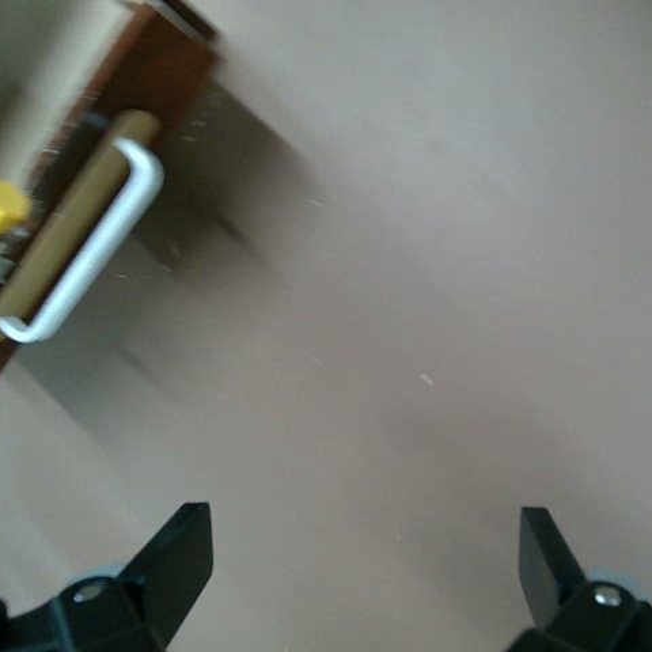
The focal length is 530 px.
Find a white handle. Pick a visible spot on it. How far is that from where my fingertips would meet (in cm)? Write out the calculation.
Where the fingertips would meet: at (370, 519), depth ≈ 16.4 cm
White handle: at (144, 182), depth ≈ 35.2 cm
Forward = object depth − fingertip depth = 35.2 − 16.4 = 18.8 cm
Right of the fingertips ≈ -16.5 cm
Down from the fingertips ≈ -15.8 cm
Straight-line distance = √(forward² + right² + down²) = √(18.8² + (-16.5)² + (-15.8)²) = 29.6 cm
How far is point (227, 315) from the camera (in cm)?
50.0
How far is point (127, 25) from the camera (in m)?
0.308
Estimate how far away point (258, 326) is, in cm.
49.5
